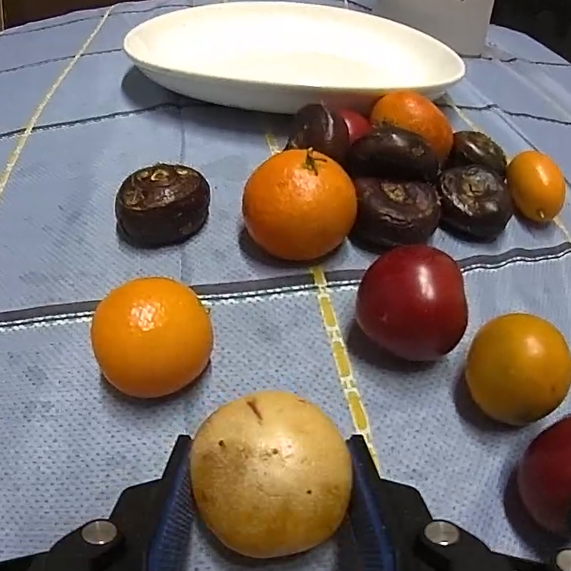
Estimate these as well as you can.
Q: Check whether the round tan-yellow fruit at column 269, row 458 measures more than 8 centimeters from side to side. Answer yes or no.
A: no
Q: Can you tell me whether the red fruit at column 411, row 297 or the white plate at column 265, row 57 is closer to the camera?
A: red fruit
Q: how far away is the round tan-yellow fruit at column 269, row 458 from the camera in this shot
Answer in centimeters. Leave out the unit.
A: 9.6
